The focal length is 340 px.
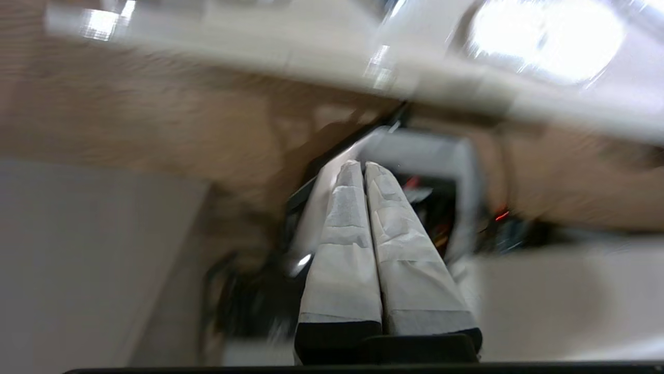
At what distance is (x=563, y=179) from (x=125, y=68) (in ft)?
4.750

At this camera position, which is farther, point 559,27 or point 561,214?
point 561,214

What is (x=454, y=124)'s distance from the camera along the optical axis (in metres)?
1.063

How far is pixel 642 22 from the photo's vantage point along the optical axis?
0.593 meters

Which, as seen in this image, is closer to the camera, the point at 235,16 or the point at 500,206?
the point at 235,16

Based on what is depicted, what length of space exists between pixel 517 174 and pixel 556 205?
247 millimetres

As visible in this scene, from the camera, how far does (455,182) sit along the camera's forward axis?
85.4 cm

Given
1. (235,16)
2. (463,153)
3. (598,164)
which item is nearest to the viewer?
(235,16)

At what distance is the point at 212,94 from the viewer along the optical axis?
91.3cm

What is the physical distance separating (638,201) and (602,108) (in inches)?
37.97

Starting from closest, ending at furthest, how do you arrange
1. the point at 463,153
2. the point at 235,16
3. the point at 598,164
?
the point at 235,16 → the point at 463,153 → the point at 598,164

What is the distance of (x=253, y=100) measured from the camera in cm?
93.5

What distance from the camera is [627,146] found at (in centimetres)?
120.5

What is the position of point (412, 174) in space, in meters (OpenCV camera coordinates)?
(0.194, -0.041, 0.817)

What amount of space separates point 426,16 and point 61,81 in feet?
2.904

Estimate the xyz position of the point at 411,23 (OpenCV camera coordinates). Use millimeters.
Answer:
(131, -278, 555)

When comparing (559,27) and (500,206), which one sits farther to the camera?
(500,206)

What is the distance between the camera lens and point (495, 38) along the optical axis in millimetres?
548

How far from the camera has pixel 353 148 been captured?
2.539 ft

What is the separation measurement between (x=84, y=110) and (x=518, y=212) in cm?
142.2

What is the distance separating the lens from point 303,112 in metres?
0.970

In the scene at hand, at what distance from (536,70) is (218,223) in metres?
0.924

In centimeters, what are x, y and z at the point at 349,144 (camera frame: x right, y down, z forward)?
(4.2, -10.9, 78.4)
